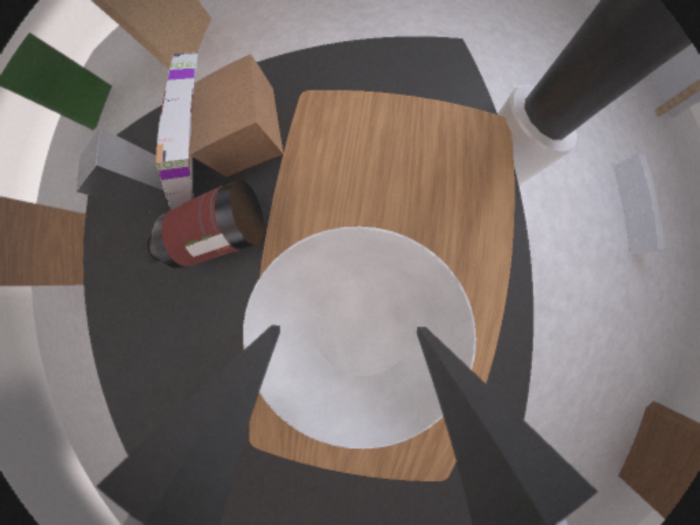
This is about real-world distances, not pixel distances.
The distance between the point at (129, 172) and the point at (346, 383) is 285 mm.
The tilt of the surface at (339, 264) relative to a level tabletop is 56 degrees.
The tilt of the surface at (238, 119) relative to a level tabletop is 0 degrees.
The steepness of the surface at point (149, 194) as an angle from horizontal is 90 degrees.
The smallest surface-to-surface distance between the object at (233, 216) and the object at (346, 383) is 43 mm.
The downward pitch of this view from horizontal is 83 degrees.
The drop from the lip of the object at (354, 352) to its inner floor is 61 mm.
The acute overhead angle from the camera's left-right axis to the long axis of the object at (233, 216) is 13 degrees.
